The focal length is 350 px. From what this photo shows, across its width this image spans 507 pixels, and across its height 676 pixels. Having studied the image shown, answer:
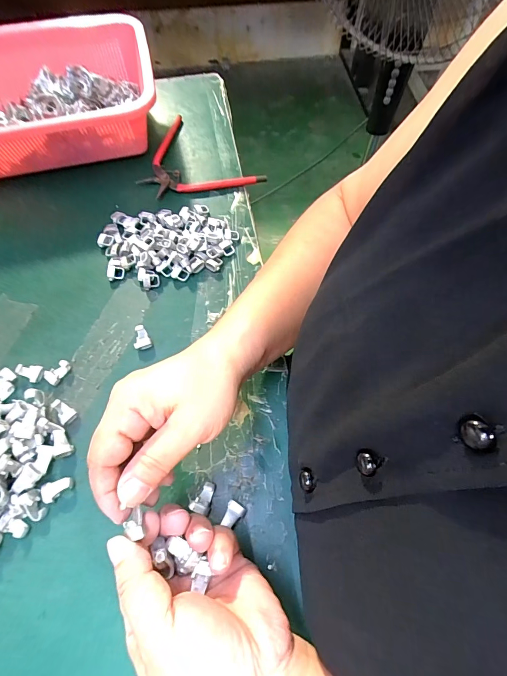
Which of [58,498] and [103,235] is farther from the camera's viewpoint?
[103,235]

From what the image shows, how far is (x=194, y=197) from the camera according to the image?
1.347 ft

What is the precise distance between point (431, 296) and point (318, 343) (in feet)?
0.214

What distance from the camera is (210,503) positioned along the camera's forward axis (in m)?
0.268

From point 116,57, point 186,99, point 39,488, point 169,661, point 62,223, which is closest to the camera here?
point 169,661

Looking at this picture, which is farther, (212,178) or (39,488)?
(212,178)

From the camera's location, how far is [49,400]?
12.22 inches

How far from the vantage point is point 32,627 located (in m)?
0.242

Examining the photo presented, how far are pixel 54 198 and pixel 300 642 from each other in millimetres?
479

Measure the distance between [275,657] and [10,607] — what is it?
0.202 m

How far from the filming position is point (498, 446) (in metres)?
0.109

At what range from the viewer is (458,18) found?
54.9cm

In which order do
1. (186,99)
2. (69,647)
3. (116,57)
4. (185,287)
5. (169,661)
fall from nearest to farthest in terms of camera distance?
(169,661), (69,647), (185,287), (116,57), (186,99)

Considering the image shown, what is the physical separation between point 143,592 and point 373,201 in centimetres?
24.1

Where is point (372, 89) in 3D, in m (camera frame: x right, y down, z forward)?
(0.603, -1.257, 1.763)

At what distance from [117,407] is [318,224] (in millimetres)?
219

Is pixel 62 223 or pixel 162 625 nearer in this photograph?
pixel 162 625

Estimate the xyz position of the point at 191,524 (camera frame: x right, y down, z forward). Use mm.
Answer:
(-36, 110, 206)

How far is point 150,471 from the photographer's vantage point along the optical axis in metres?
0.194

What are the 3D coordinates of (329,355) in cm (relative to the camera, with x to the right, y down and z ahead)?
(4.0, 0.9, 18.5)

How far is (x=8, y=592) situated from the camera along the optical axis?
25.1 cm

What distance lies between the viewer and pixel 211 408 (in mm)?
205

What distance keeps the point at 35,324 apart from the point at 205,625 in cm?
30.3
